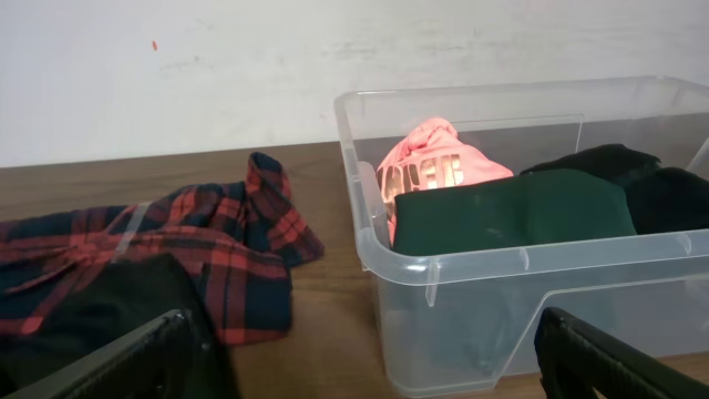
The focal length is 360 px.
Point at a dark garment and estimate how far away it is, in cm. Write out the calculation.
Pixel: (547, 206)
Edges: (397, 222), (624, 199)
Apparent size = √((624 − 397)² + (222 − 199)²) = 228 px
Actual size ≈ 17.1 cm
Distance = focal length × actual size / apparent size = 360 × 17.1 / 228 = 27.0 cm
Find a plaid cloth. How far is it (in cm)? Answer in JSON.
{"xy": [229, 227], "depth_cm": 33.5}
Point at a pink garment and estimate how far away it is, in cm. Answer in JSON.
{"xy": [429, 162], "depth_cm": 36.9}
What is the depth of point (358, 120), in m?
0.382
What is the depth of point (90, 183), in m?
0.522
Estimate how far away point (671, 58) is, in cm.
62.8
